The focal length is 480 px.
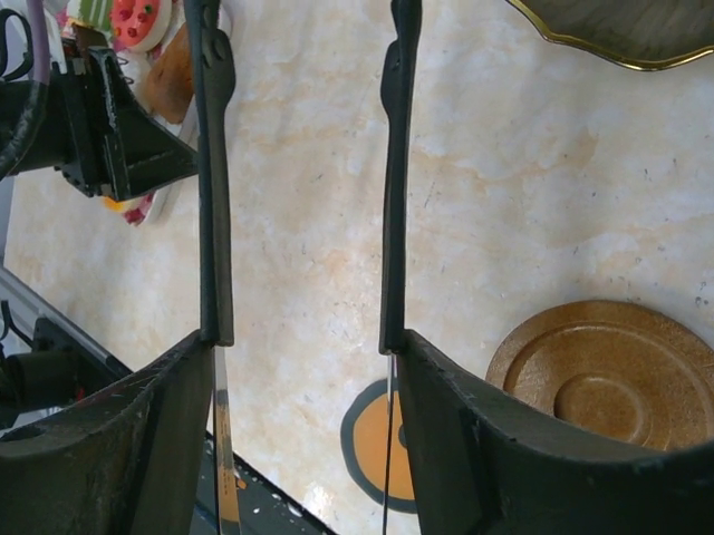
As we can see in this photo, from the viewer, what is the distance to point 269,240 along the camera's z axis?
14.40 inches

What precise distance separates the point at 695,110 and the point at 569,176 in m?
0.06

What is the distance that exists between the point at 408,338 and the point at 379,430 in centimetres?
19.4

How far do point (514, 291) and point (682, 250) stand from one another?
76 millimetres

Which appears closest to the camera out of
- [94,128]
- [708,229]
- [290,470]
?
[708,229]

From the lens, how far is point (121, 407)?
81 millimetres

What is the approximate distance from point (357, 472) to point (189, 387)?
241 millimetres

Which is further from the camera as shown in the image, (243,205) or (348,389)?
(243,205)

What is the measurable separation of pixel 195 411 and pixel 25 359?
0.47 meters

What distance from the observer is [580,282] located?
0.25 m

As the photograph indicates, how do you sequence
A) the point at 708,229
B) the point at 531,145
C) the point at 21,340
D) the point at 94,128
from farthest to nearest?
the point at 21,340 → the point at 94,128 → the point at 531,145 → the point at 708,229

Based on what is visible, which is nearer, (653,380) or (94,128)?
(653,380)

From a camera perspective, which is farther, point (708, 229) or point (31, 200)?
point (31, 200)

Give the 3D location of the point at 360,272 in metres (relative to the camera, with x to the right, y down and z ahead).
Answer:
(0.002, 0.003, 0.321)

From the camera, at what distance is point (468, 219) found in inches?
11.15

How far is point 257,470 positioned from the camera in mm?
371

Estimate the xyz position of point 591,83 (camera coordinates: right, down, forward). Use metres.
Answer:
(0.117, -0.092, 0.250)

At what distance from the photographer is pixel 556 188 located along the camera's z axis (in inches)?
10.15

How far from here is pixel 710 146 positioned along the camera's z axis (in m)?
0.22

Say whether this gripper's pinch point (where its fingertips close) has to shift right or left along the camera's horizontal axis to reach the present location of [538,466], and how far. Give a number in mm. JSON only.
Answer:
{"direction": "right", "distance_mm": 37}

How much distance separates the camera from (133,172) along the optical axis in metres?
0.33

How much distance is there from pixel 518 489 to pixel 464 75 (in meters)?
0.27

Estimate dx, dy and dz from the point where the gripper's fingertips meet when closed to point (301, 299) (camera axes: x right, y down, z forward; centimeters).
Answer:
(-2.5, 0.2, 20.0)

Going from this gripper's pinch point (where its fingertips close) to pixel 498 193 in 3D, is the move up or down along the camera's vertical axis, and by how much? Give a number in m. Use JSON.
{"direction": "up", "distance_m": 0.063}

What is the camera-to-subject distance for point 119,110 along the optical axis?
308 millimetres

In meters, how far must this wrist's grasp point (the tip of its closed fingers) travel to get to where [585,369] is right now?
0.16

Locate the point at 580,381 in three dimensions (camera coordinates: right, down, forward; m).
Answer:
(0.109, 0.056, 0.244)
